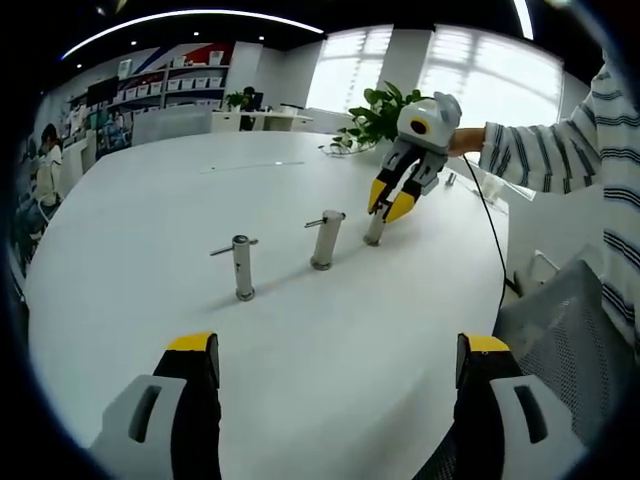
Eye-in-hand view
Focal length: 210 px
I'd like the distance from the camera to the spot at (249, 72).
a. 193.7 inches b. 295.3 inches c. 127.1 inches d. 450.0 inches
c
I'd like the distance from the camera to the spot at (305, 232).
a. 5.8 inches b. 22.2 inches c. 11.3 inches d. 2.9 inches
c
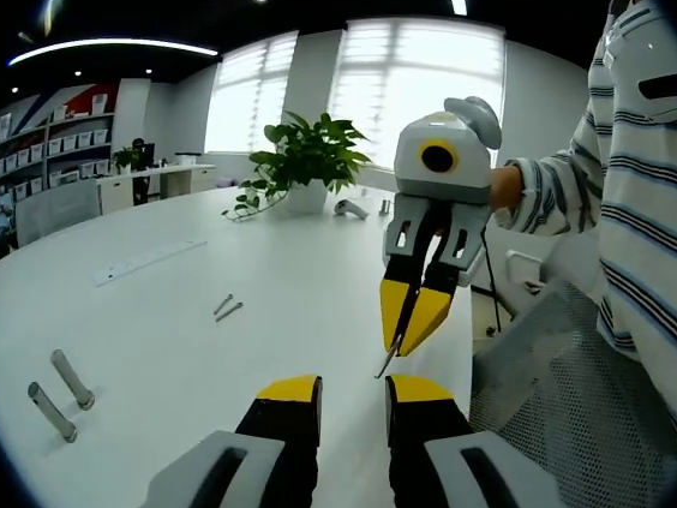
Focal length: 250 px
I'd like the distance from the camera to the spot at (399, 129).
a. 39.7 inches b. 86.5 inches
b
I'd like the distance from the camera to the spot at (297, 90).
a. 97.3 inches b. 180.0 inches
a
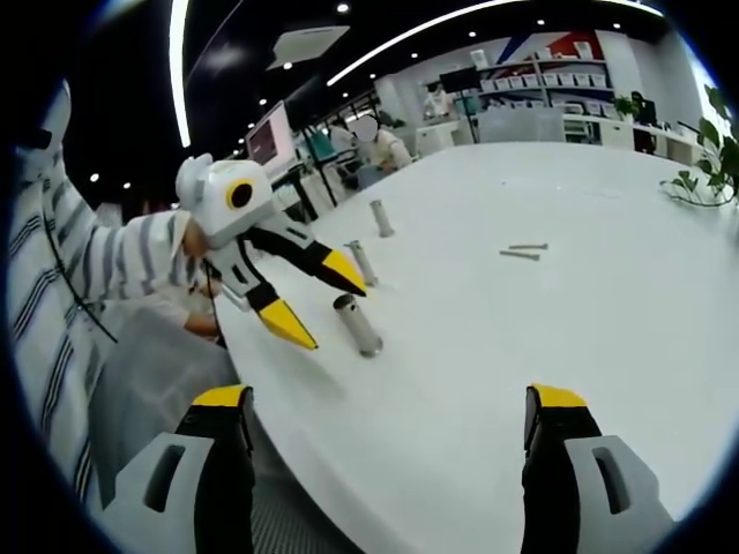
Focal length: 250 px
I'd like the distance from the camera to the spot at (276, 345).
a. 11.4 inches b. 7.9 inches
a
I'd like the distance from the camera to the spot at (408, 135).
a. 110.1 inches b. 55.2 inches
a
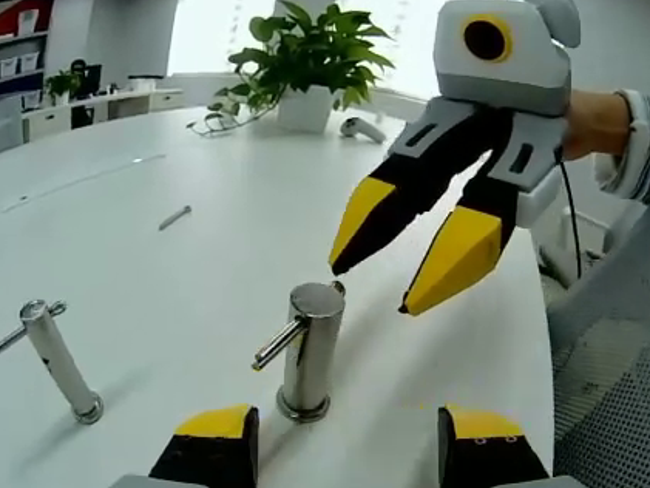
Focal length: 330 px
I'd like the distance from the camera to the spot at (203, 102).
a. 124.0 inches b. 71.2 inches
a
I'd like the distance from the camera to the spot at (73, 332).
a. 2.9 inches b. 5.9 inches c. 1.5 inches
b
